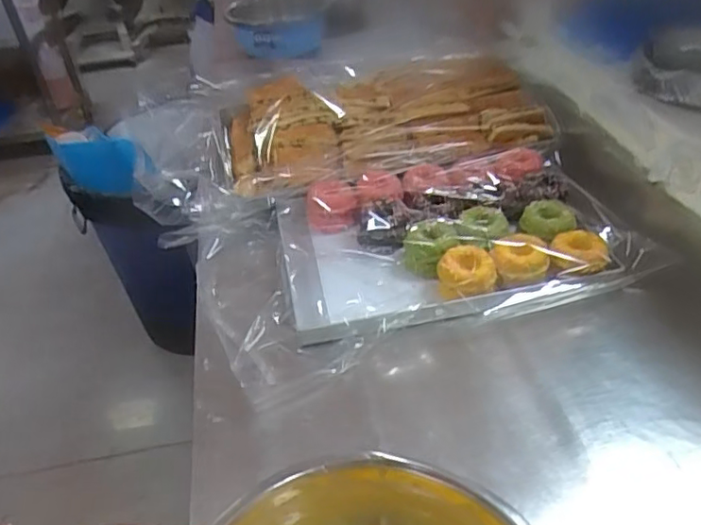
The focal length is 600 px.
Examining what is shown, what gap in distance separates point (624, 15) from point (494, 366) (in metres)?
0.81

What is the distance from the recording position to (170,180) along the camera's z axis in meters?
0.84

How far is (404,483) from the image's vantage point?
1.154 ft

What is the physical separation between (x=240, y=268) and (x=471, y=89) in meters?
0.49

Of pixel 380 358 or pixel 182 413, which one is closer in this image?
pixel 380 358

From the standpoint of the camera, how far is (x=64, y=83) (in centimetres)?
182.0

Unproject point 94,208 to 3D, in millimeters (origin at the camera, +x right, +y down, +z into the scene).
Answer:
(-517, -110, 1217)

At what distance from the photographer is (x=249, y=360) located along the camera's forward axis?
0.71 metres

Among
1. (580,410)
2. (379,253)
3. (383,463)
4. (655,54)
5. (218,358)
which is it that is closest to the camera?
(383,463)

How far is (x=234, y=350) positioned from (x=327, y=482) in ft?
1.28

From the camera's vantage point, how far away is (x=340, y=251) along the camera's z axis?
822 millimetres

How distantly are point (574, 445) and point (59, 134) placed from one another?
105.3 centimetres

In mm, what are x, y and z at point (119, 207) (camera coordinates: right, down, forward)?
(-458, -110, 1194)

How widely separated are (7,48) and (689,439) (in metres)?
1.80

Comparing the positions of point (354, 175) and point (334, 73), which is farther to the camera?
point (334, 73)

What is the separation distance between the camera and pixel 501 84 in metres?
1.01

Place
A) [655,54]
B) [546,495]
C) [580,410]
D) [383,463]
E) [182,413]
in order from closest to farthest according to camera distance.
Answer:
[383,463]
[546,495]
[580,410]
[655,54]
[182,413]

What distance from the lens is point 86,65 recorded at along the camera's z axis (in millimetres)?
2178

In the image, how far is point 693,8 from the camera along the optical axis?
1100mm

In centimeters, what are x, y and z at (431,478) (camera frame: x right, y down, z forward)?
(4.7, 12.4, 34.7)

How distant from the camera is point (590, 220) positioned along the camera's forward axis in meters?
0.80

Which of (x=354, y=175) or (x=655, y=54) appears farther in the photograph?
(x=655, y=54)

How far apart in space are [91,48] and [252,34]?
4.012ft
